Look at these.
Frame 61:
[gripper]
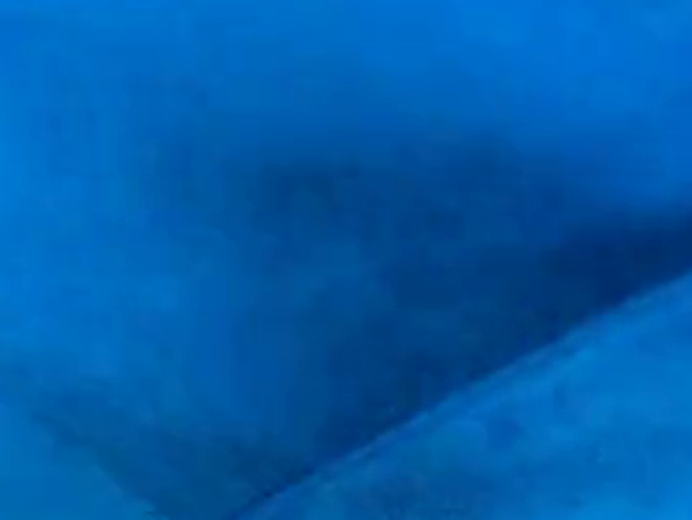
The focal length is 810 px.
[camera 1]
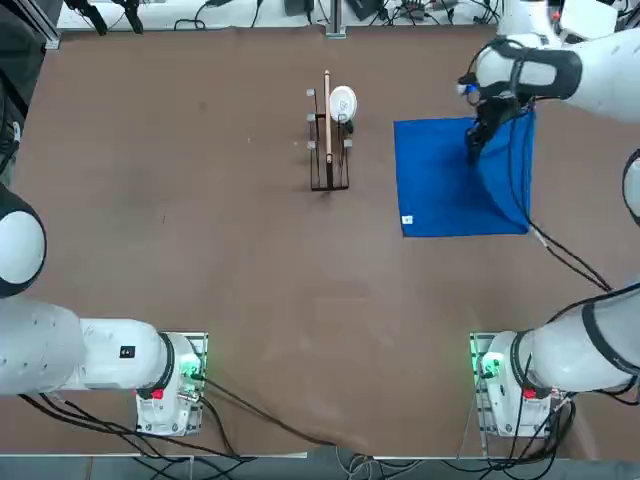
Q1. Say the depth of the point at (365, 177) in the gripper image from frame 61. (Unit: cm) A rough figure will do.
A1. The estimated depth of the point at (365, 177) in the gripper image from frame 61 from the camera is 23 cm.

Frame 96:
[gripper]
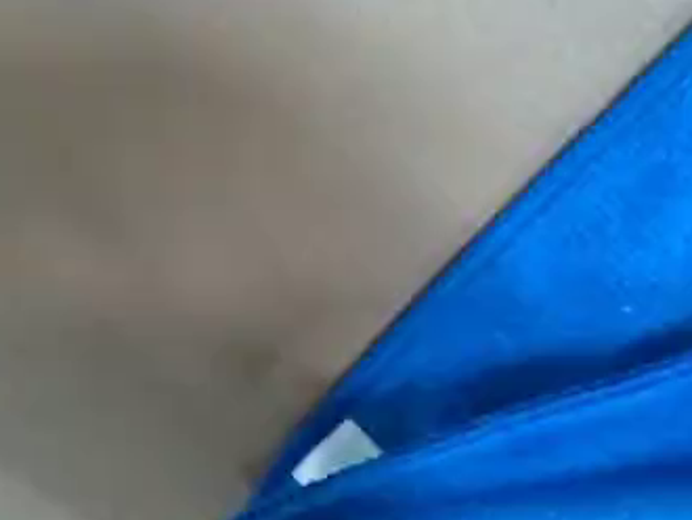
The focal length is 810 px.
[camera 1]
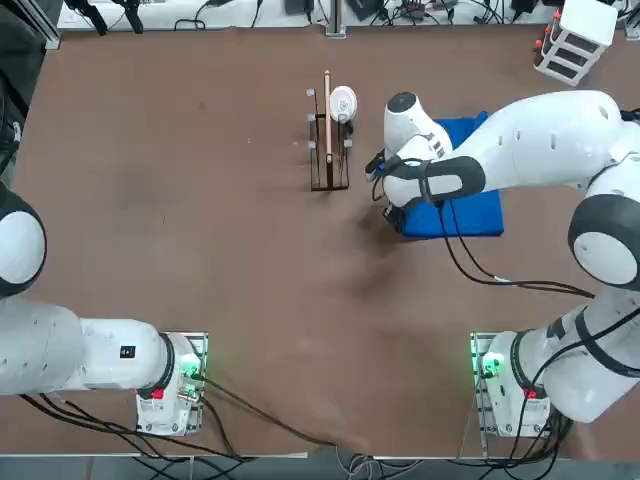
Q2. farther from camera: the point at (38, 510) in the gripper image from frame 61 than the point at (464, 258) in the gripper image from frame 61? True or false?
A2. True

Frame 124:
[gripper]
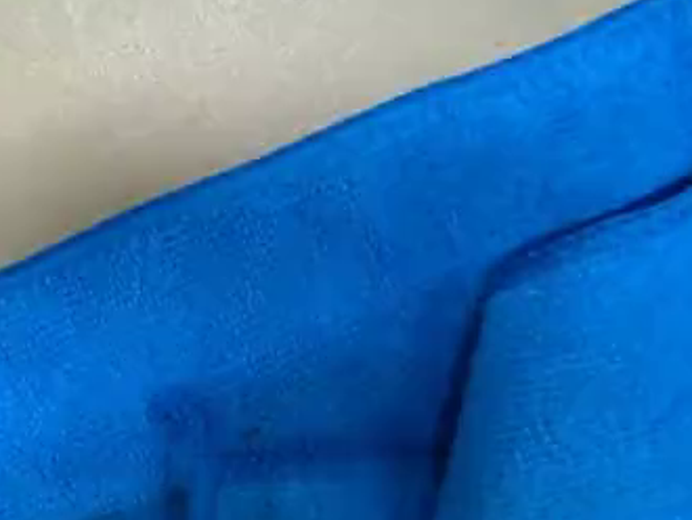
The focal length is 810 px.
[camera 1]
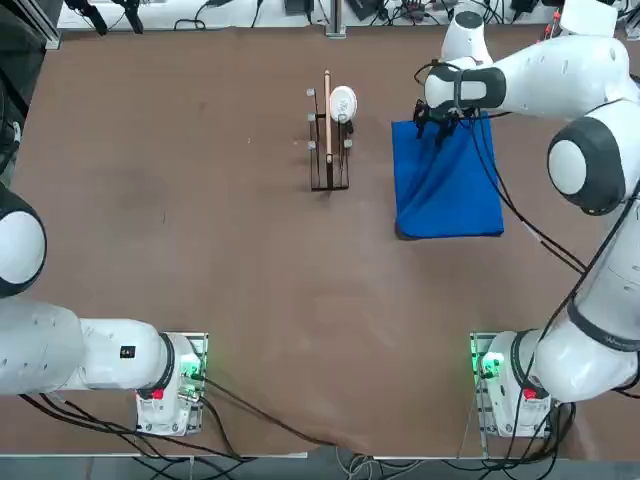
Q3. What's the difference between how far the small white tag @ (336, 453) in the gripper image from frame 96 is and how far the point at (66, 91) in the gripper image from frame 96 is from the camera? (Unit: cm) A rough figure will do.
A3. Measured from the camera, the small white tag @ (336, 453) in the gripper image from frame 96 sits behind the point at (66, 91) in the gripper image from frame 96 by 3 cm.

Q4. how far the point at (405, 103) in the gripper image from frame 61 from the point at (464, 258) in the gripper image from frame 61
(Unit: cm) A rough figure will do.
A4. A string stretched from the point at (405, 103) in the gripper image from frame 61 to the point at (464, 258) in the gripper image from frame 61 would measure 5 cm.

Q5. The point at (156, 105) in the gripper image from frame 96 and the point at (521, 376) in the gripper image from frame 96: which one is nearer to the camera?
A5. Between the point at (156, 105) in the gripper image from frame 96 and the point at (521, 376) in the gripper image from frame 96, the one more in the foreground is the point at (156, 105) in the gripper image from frame 96.

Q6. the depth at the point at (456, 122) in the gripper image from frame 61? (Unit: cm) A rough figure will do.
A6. The distance from the camera to the point at (456, 122) in the gripper image from frame 61 is 23 cm.

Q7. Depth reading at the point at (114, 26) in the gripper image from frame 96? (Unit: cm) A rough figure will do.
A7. The point at (114, 26) in the gripper image from frame 96 sits 16 cm from the camera.

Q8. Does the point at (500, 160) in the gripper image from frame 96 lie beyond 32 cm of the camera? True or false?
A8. False

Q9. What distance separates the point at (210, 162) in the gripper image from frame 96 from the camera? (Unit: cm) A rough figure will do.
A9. The point at (210, 162) in the gripper image from frame 96 sits 17 cm from the camera.

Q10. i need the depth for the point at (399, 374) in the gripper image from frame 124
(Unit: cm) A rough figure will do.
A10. The camera sees the point at (399, 374) in the gripper image from frame 124 at a depth of 17 cm.

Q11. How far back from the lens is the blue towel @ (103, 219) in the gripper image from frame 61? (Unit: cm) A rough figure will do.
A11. Looking through the camera, the blue towel @ (103, 219) in the gripper image from frame 61 is about 24 cm away.

